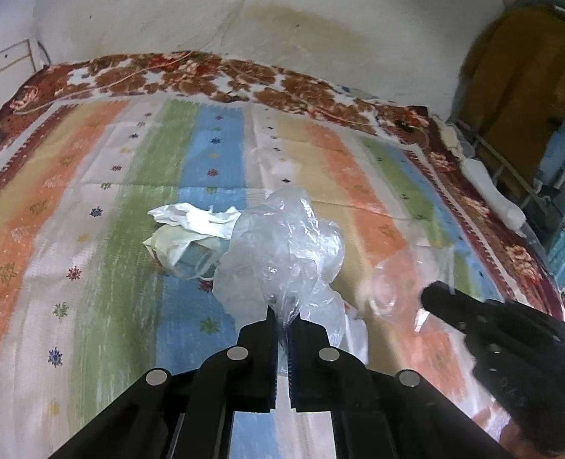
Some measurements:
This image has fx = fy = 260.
<question>depth of point x=391, y=253
Options: 44.6 cm | 73.5 cm</question>
<answer>44.6 cm</answer>
<question>Point x=181, y=221 or point x=394, y=202: which one is nearer the camera?
Options: point x=394, y=202 | point x=181, y=221</question>
<answer>point x=181, y=221</answer>
<question>Estimate how far point x=430, y=50 lies from point x=91, y=285 in the physical scene.
Options: 145.1 cm | 326.9 cm | 217.8 cm | 490.7 cm</question>
<answer>145.1 cm</answer>
<question>Which is the more faraway one, point x=79, y=178 or point x=91, y=285?
Options: point x=91, y=285 | point x=79, y=178</question>
<answer>point x=79, y=178</answer>
<question>which is nearer, point x=430, y=50 or point x=189, y=278
Options: point x=430, y=50 | point x=189, y=278</question>
<answer>point x=189, y=278</answer>
<question>Please estimate how far point x=394, y=202 lies from point x=79, y=178.
Options: 354.3 cm | 204.2 cm | 67.9 cm | 117.8 cm</question>
<answer>67.9 cm</answer>
